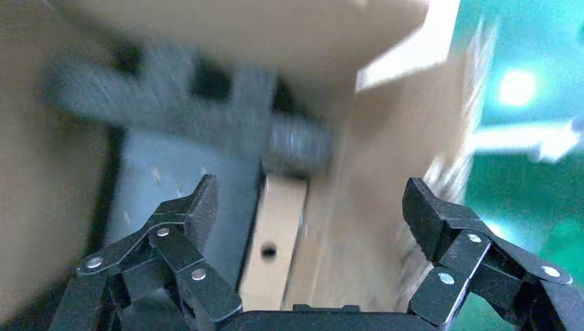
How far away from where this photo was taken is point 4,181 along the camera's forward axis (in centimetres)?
22.1

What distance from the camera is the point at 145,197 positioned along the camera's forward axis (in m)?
0.317
